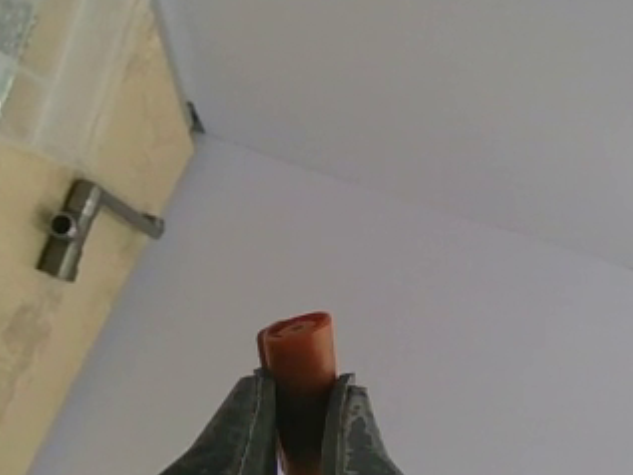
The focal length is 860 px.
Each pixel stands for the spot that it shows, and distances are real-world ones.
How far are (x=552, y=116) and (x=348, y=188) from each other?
310mm

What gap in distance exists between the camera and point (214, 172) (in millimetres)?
1031

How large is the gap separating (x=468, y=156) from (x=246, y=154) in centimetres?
29.4

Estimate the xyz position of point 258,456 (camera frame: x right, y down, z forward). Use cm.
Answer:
(-0.7, 2.8, 10.9)

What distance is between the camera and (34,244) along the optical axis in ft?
2.396

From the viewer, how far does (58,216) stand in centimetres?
73.4

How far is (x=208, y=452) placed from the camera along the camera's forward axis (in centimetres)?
10.8

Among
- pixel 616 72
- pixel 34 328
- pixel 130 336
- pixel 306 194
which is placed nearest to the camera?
pixel 616 72

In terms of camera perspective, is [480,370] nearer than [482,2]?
No

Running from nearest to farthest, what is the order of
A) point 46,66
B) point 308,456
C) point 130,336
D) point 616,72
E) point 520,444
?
point 308,456, point 46,66, point 616,72, point 520,444, point 130,336

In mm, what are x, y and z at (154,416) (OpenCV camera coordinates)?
(-169, 188, 902)

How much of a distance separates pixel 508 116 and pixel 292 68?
0.710 feet

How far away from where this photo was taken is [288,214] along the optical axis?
100.4 centimetres

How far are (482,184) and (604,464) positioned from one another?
0.315 meters

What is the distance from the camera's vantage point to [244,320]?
947mm

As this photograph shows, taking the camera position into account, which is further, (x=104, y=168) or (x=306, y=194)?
(x=306, y=194)

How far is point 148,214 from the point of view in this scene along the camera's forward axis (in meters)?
0.933

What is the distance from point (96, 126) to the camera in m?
0.744

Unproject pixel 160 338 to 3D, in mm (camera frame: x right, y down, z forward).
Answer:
(-169, 110, 940)

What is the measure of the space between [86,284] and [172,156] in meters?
0.183

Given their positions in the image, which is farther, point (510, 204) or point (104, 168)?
point (510, 204)

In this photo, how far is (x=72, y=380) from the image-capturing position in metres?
0.901
